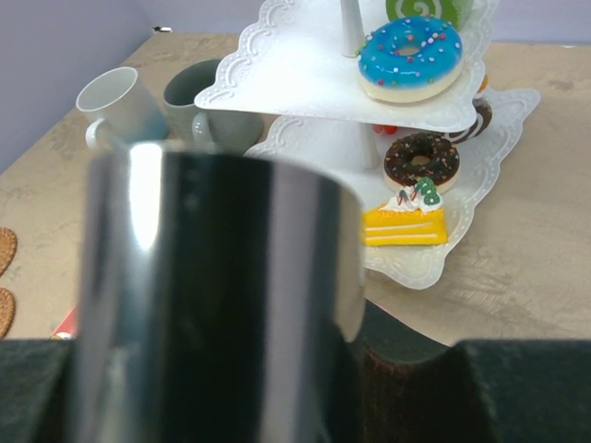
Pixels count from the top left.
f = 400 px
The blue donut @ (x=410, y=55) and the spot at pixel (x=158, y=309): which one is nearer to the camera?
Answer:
spot at pixel (x=158, y=309)
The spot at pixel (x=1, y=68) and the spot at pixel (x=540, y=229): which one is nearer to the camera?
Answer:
spot at pixel (x=540, y=229)
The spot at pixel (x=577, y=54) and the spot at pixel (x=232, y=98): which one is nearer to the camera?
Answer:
spot at pixel (x=232, y=98)
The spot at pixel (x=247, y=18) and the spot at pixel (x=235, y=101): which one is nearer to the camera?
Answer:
spot at pixel (x=235, y=101)
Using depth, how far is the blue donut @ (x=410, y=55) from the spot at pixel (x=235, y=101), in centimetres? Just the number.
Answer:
12.8
